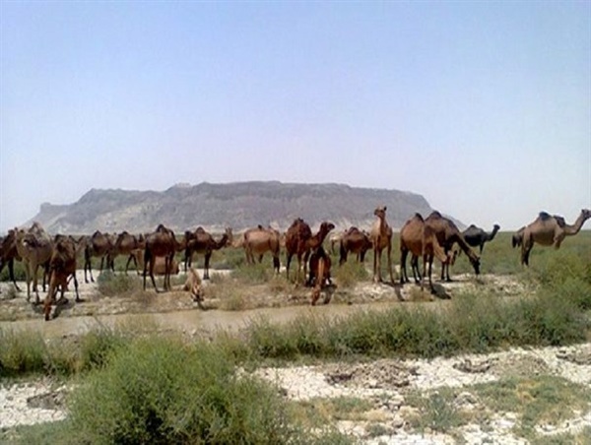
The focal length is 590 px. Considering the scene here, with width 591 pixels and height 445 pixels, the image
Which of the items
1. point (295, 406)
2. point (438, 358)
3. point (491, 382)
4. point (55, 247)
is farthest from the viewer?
point (55, 247)

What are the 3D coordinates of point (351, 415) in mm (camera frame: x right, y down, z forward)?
(741, 2576, 7812)

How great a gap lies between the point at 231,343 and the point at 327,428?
4.68 meters

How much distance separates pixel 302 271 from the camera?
61.3 feet

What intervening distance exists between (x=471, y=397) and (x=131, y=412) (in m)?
4.99

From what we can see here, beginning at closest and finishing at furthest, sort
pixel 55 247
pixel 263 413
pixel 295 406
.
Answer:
pixel 263 413 → pixel 295 406 → pixel 55 247

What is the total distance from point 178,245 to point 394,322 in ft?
39.4

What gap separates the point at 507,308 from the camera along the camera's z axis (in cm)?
1335

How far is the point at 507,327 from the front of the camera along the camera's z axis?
501 inches

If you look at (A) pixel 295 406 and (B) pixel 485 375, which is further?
(B) pixel 485 375

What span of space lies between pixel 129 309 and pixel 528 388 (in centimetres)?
1019

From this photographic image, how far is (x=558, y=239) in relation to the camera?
21.6 metres

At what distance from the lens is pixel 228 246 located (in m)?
31.5

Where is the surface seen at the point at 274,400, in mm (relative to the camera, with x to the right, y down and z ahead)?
(-237, 1986, 6555)

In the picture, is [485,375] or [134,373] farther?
[485,375]

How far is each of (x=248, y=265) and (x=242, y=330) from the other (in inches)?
395

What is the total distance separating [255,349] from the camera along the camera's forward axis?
11539 millimetres

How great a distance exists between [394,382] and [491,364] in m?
2.30

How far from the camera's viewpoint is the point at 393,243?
38344mm

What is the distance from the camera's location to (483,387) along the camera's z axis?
9.21 meters

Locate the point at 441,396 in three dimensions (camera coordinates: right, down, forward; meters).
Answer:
(2.17, 2.58, 8.73)

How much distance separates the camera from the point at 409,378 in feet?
32.7

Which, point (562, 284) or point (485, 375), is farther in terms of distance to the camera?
point (562, 284)
